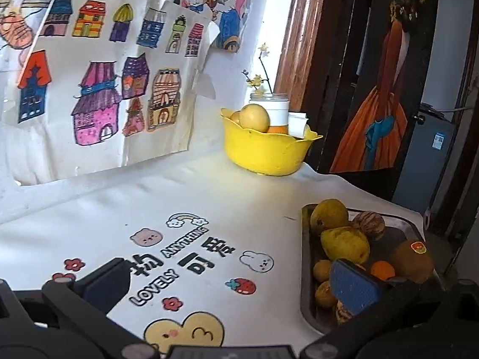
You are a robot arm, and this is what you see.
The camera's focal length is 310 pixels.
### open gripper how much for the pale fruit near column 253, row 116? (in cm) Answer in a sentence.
Width-wise, the pale fruit near column 253, row 116 comes in at 5.5 cm.

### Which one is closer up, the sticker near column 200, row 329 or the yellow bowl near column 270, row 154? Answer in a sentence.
Of the sticker near column 200, row 329 and the yellow bowl near column 270, row 154, the one in front from the camera's view is the sticker.

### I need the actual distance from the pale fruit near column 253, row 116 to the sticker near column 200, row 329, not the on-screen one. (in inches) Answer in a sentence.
The distance separating the pale fruit near column 253, row 116 and the sticker near column 200, row 329 is roughly 15.6 in.

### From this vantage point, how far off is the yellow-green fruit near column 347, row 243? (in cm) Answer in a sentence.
The distance between the lens and the yellow-green fruit near column 347, row 243 is 35.1 cm.

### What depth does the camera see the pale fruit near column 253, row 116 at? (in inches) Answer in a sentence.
Along the camera's viewing axis, the pale fruit near column 253, row 116 is 21.7 in out.

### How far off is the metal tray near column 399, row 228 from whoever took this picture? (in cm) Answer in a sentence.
From the lens, the metal tray near column 399, row 228 is about 47.6 cm away.

